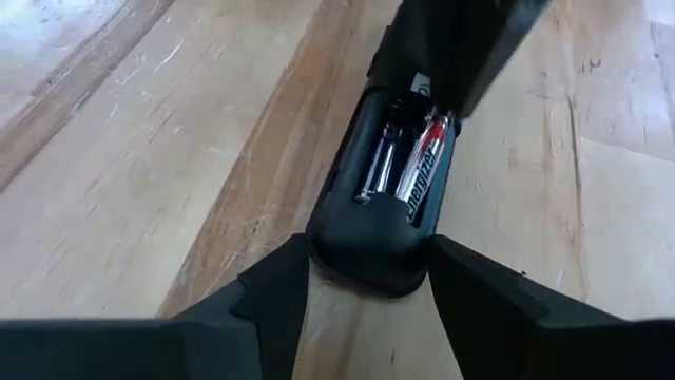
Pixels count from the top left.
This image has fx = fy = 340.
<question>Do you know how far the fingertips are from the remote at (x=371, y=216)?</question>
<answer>I estimate 1.3 centimetres.</answer>
